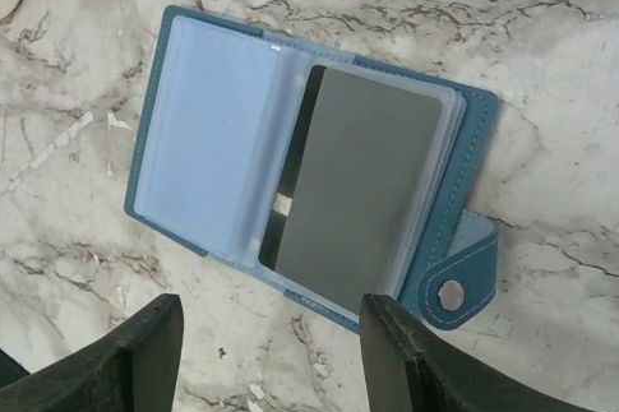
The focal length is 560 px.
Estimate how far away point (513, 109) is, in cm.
18.8
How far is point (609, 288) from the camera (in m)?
0.179
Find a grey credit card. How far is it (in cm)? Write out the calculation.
Pixel: (351, 174)
Opposite edges: (317, 294), (379, 83)
Size in the image = √((379 − 317)² + (294 − 83)²) = 220 px
Actual size ≈ 8.5 cm
Distance = focal length × actual size / size in the image = 560 × 8.5 / 220 = 21.6 cm
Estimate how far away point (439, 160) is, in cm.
19.4
